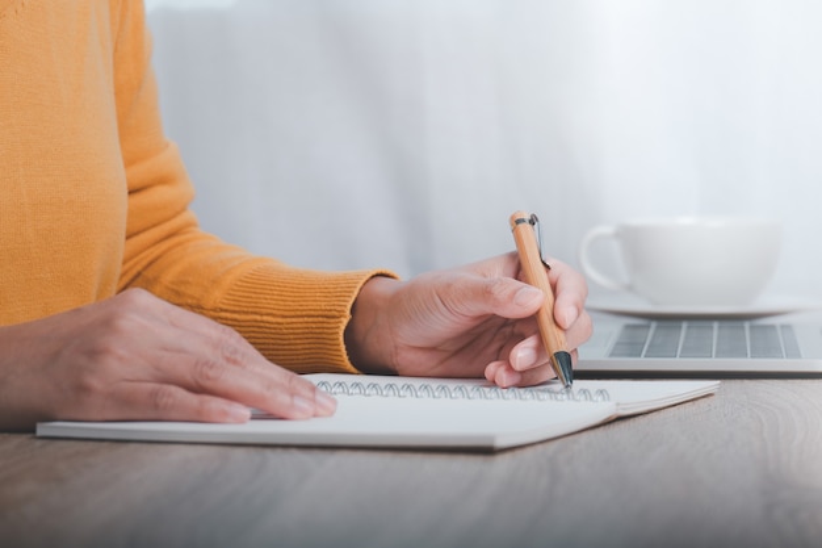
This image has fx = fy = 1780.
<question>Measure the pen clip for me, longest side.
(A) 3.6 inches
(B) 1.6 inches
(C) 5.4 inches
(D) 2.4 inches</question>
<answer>B</answer>
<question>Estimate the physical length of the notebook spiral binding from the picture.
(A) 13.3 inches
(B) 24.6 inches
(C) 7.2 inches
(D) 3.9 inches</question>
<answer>C</answer>
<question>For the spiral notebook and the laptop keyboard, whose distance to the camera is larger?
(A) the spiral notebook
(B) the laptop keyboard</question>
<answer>B</answer>
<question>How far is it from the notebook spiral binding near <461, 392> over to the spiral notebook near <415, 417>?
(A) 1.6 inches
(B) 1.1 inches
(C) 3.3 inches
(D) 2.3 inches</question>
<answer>C</answer>
